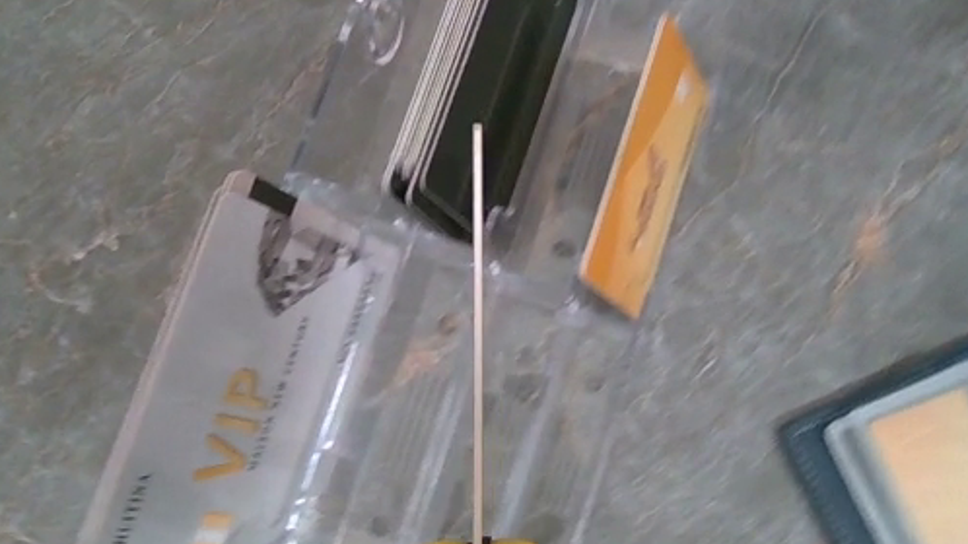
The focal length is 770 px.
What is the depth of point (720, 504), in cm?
25.7
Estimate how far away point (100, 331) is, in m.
0.279
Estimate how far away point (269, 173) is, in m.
0.284
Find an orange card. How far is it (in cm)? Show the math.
Position in the image: (673, 94)
Edges: (608, 299), (688, 51)
Apparent size = √((688 - 608)² + (299 - 51)²) = 261 px
True size ≈ 8.6 cm
Depth = focal length × true size / apparent size = 770 × 8.6 / 261 = 25.4 cm
